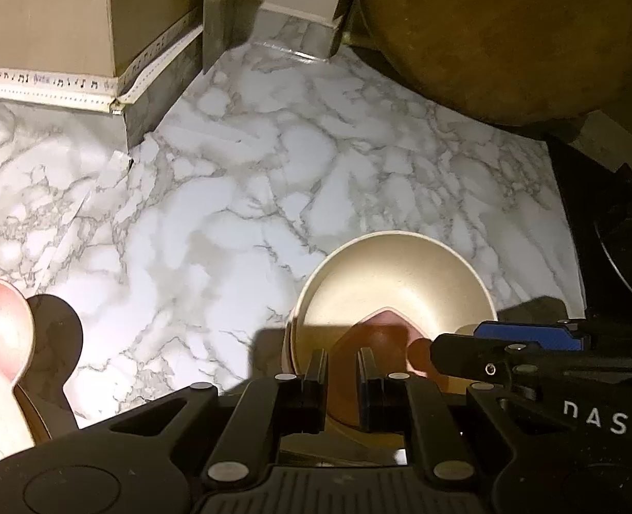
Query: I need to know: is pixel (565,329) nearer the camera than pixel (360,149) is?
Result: yes
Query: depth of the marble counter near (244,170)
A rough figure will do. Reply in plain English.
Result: I'd estimate 0.35 metres.
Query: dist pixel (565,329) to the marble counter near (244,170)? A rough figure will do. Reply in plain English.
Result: It comes to 0.29 metres.
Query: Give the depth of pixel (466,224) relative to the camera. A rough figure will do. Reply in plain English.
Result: That's 0.38 metres.
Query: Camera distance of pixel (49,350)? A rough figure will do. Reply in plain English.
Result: Roughly 0.23 metres.
